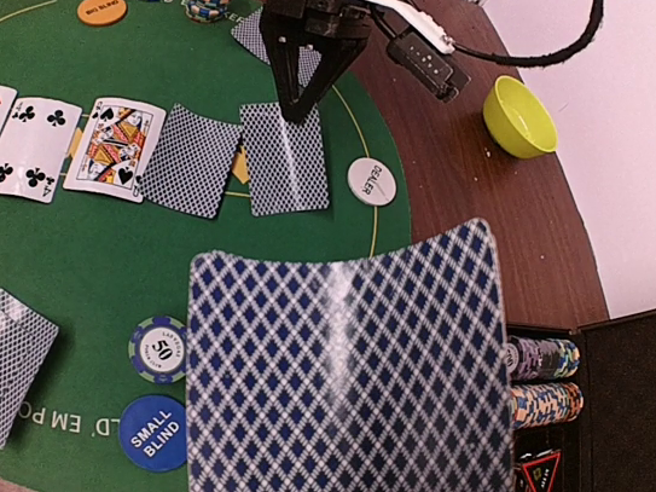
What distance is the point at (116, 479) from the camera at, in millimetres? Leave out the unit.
198

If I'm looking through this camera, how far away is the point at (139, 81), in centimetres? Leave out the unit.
30.0

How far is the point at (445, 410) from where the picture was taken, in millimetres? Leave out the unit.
60

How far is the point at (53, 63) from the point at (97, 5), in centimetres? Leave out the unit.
8.3

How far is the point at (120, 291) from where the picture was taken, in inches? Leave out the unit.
9.5

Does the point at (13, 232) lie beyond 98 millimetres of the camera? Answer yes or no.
Yes.

